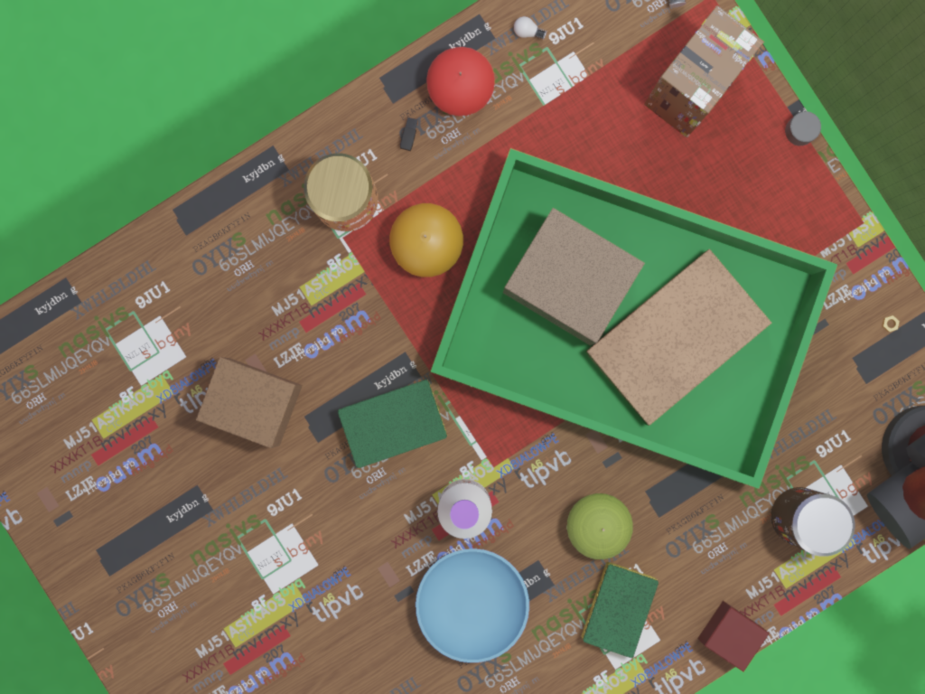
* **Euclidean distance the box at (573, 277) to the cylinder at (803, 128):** 0.32 m
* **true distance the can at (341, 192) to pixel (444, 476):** 0.35 m
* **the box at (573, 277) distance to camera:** 1.61 m
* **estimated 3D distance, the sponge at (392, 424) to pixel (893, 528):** 0.56 m
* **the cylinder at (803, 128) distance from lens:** 1.67 m
